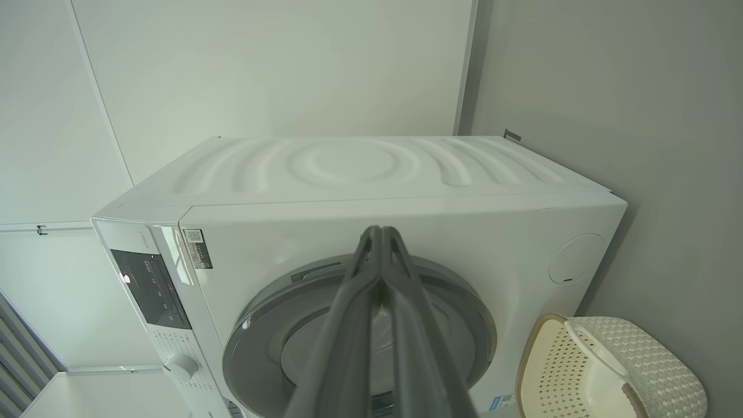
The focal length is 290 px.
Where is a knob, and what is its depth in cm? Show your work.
Position in the image: (179, 366)
Edges: (168, 358), (192, 375)
Size in pixels = sqrt((192 - 168)**2 + (375 - 358)**2) = 29 px
True size ~ 4.9 cm
Distance = focal length * true size / size in pixels = 290 * 4.9 / 29 = 49.0 cm
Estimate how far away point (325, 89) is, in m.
0.865
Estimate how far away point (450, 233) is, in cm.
40.8
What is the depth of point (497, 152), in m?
0.673
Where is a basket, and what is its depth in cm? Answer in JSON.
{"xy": [584, 389], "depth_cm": 51.5}
